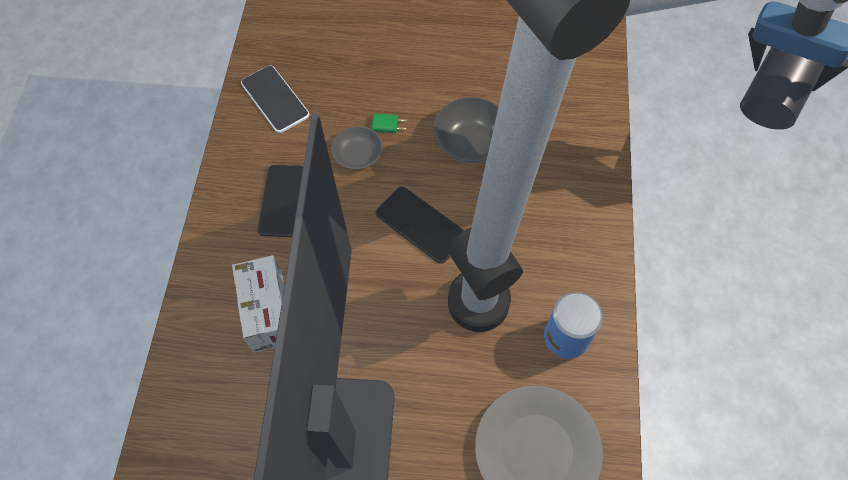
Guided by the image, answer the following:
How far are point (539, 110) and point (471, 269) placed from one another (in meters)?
0.365

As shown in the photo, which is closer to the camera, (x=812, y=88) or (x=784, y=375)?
(x=812, y=88)

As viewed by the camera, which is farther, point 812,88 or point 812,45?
point 812,88

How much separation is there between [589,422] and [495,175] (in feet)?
1.576

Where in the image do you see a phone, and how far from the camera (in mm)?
[419, 223], 1263 mm

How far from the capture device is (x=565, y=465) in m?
1.081

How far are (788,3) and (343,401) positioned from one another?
2.346 metres

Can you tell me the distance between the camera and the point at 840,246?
216.4 centimetres

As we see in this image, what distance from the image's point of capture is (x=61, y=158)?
234.2 cm

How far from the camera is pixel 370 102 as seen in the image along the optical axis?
1391 mm

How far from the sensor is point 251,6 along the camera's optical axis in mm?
1506

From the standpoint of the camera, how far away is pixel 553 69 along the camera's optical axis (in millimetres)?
647

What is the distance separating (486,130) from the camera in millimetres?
1353

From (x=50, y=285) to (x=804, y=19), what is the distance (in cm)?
206.0

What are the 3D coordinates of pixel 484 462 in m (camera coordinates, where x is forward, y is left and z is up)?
(1.071, -0.090, -0.333)

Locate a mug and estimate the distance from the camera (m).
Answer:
(782,87), 1.041 m

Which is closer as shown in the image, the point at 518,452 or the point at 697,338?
the point at 518,452

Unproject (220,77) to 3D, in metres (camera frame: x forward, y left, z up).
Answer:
(2.481, 0.705, 0.563)

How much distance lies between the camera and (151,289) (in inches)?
83.91
